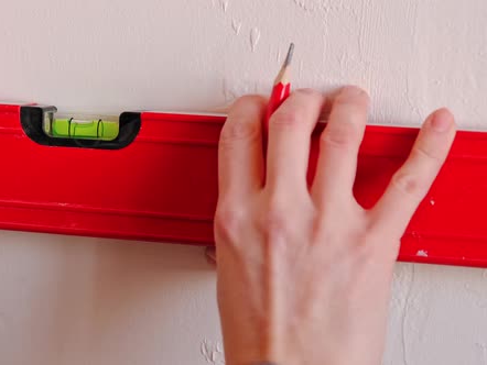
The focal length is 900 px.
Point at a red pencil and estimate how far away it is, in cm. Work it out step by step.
Location: (279, 88)
Edge pixels: (263, 134), (293, 45)
Span in the image = √((293 - 263)² + (134 - 45)²) = 94 px
Actual span ≈ 4.3 cm
Distance from the camera = focal length · actual span / span in the image = 900 · 4.3 / 94 = 41.2 cm
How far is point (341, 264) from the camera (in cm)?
38.8
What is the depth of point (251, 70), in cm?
44.6
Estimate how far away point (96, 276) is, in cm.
49.4
